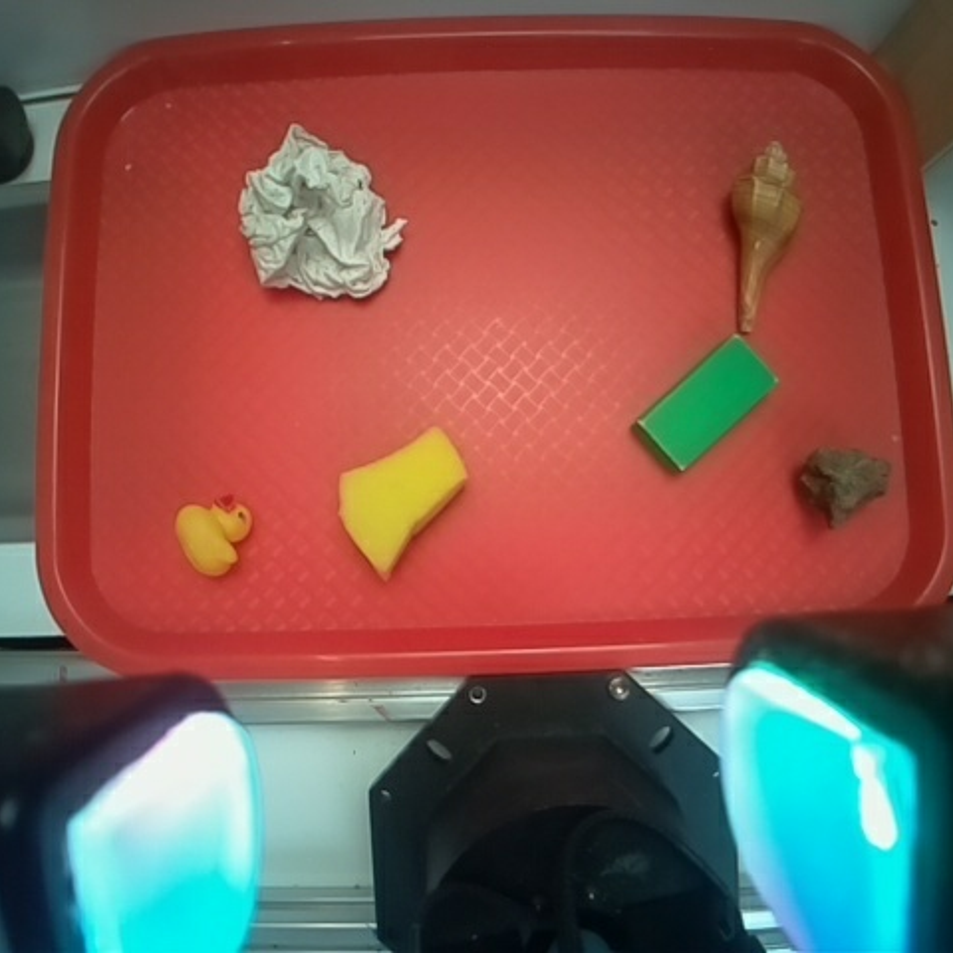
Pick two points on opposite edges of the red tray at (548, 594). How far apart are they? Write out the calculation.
True size ≈ 41.0 cm
Edge pixels: (44, 361), (943, 331)
Apparent size = √((943 - 44)² + (361 - 331)²) = 900 px
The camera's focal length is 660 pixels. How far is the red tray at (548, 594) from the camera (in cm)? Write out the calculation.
Depth = focal length · true size / apparent size = 660 · 41.0 / 900 = 30.1 cm
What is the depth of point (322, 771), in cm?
28.8
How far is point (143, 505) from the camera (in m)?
0.290
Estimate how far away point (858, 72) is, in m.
0.302
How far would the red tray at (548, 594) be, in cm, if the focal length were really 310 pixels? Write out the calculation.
Depth = focal length · true size / apparent size = 310 · 41.0 / 900 = 14.1 cm
